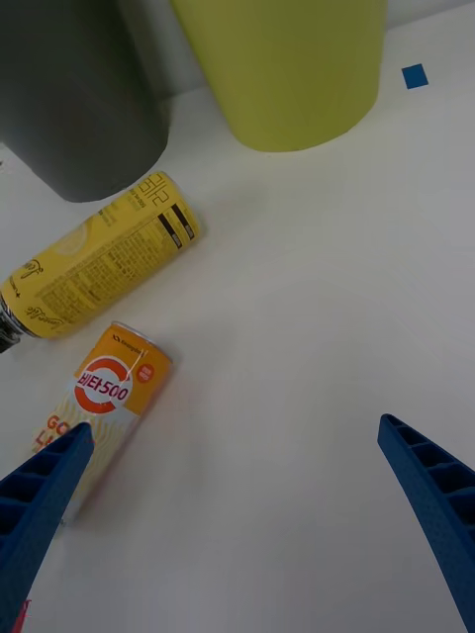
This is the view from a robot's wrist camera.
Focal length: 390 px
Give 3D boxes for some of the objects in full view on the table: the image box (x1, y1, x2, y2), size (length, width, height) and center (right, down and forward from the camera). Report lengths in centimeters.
1. orange and white can: [32, 322, 171, 522]; [11.5, 3.8, 5.4]; [-8.8, 6.9, 25.6] cm

